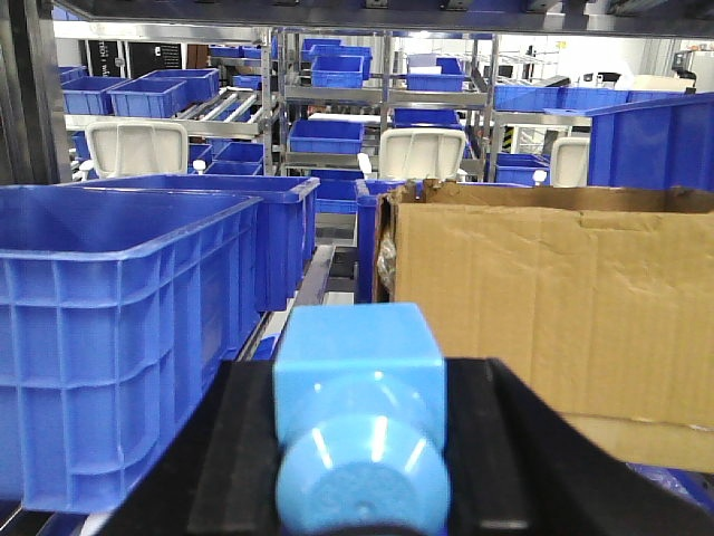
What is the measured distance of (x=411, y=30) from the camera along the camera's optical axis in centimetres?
93.0

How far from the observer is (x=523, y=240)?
415 millimetres

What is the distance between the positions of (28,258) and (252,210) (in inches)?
14.36

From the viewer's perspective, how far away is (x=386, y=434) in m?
0.09

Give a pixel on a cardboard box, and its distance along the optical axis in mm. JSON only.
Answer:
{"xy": [547, 313], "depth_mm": 420}

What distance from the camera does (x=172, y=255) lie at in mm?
379

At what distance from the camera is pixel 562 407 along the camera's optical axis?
0.43 metres

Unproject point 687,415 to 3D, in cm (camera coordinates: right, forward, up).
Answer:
(24.8, 41.9, -12.2)

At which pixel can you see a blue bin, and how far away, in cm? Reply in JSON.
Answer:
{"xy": [123, 335], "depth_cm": 33.3}

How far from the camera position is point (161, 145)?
251.4 cm

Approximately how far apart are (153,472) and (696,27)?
121.9 centimetres

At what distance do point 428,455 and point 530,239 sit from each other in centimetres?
35.0

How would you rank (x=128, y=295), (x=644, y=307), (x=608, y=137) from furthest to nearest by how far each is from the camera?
(x=608, y=137), (x=644, y=307), (x=128, y=295)

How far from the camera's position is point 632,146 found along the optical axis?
3.231ft

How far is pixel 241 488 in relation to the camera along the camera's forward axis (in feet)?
0.26

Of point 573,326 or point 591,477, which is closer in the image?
point 591,477

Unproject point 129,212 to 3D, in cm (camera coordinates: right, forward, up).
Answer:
(-29.5, 73.1, 5.1)

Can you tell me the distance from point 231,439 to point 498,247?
35.3 cm

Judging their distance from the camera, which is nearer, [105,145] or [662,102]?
[662,102]

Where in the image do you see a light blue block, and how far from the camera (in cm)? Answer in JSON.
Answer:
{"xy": [357, 374], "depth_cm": 9.7}
